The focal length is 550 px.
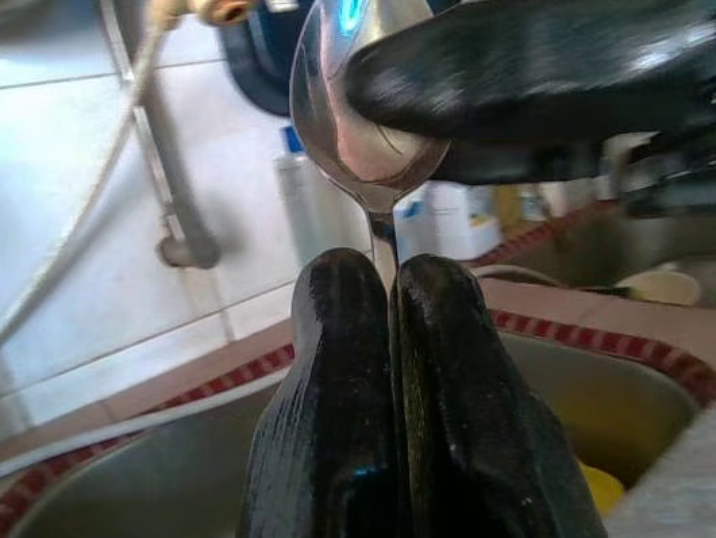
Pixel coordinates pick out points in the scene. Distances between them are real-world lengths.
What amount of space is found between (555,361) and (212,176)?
14.24 inches

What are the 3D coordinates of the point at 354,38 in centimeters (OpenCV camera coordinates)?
(-0.1, -5.4, 12.8)

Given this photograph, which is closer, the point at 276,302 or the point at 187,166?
the point at 187,166

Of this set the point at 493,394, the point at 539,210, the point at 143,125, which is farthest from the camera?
the point at 539,210

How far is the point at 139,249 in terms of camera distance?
0.502m

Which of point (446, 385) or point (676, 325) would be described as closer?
point (446, 385)

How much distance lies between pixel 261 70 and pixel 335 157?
44.0 centimetres

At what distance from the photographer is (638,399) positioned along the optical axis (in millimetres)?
403

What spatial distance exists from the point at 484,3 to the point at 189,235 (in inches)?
15.61

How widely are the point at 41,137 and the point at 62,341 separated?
6.86 inches

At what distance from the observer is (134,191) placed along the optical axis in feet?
1.621

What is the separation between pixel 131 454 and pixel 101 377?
99mm

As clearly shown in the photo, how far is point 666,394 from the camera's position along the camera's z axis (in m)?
0.380

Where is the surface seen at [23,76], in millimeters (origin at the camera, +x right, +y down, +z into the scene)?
(-273, -157, 440)

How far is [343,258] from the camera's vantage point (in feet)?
0.314

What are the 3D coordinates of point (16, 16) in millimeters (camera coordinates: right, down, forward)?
(-276, -204, 435)

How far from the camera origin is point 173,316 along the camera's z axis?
0.529 m

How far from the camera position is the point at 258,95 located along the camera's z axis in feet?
1.793

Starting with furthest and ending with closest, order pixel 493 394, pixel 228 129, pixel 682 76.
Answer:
pixel 228 129, pixel 682 76, pixel 493 394

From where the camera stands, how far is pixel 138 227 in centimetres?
49.9

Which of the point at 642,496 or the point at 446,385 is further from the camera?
the point at 642,496

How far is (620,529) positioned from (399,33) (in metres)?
0.208

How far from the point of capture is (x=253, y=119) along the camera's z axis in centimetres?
56.2
